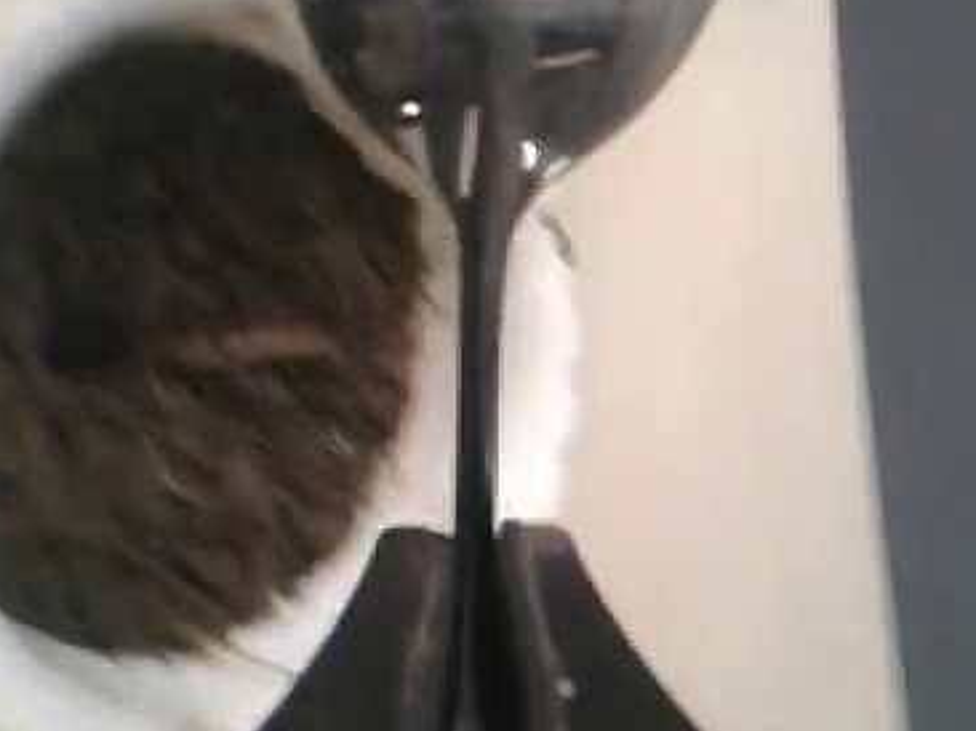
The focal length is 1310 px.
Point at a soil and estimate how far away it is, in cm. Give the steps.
Position in the image: (180, 313)
Opposite edges: (77, 645), (262, 63)
Size in the image = √((262 − 77)² + (645 − 63)²) = 611 px
Actual size ≈ 9.8 cm
Depth = focal length × actual size ÷ size in the image = 1310 × 9.8 ÷ 611 = 21.0 cm
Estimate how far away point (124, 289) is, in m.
0.218
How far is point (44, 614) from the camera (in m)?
0.207
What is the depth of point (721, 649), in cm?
41.5
